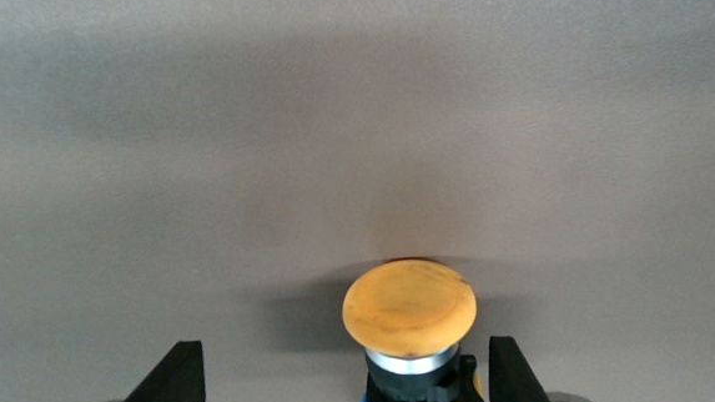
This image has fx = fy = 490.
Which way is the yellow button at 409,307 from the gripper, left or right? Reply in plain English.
The yellow button at 409,307 is positioned to the gripper's right.
